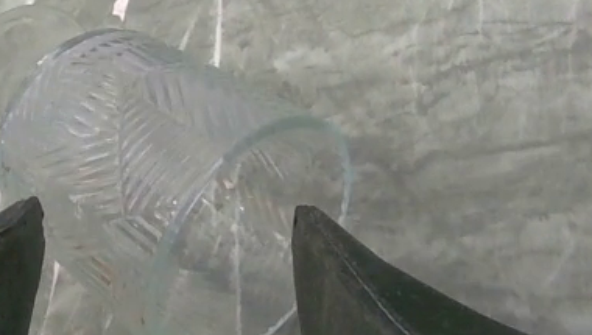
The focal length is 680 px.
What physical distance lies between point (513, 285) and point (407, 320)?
3.64 inches

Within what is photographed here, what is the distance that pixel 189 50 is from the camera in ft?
0.795

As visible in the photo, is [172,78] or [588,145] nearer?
[588,145]

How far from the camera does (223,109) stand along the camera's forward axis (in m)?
0.196

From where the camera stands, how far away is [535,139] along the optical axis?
0.600ft

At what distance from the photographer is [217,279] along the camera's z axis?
7.84 inches

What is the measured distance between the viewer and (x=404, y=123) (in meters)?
0.199

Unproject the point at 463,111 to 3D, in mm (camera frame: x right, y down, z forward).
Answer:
(45, -16, 193)

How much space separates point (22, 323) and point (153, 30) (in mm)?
153

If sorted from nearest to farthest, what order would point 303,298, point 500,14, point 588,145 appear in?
point 303,298
point 588,145
point 500,14

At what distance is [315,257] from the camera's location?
11.8 cm

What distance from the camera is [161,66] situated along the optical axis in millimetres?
207

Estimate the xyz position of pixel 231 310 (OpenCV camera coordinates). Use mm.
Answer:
(-19, 41, 195)

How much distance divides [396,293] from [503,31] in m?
0.123

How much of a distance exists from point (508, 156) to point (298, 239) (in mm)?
74

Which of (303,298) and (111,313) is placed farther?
(111,313)

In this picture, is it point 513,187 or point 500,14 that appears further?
point 500,14

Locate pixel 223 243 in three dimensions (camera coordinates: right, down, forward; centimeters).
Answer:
(-2.2, 2.3, 20.2)

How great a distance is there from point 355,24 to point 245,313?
0.097 m

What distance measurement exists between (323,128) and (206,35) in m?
0.068

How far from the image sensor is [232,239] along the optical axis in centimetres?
20.2

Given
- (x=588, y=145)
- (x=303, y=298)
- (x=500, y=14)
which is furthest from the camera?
(x=500, y=14)

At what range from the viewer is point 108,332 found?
0.687ft
